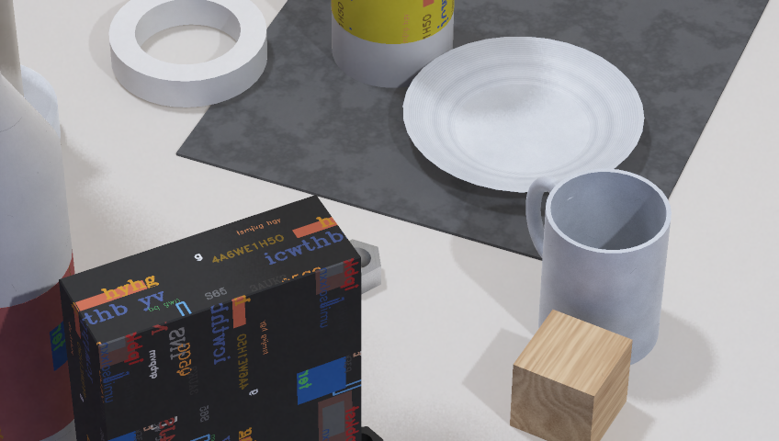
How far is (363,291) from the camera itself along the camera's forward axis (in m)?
1.699

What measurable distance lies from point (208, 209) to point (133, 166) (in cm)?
6.9

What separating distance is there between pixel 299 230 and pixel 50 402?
0.202 metres

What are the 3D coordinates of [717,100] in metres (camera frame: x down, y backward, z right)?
(-0.085, -1.845, 0.234)

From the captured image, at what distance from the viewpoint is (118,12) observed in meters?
1.875

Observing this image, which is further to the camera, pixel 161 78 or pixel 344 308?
pixel 161 78

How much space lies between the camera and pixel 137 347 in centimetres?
139.2

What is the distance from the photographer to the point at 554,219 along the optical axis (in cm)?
163.7

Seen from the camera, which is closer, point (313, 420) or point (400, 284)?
point (313, 420)

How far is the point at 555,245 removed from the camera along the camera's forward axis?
160.2 cm

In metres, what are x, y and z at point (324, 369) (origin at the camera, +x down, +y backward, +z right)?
(0.085, -1.476, -0.037)

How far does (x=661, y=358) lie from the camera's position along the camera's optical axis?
1.658 m

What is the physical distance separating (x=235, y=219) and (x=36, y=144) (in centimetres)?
34.0

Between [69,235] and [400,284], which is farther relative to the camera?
[400,284]

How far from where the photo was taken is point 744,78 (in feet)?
6.121

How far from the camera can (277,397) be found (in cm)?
147.2

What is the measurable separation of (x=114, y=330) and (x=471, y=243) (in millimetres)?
407
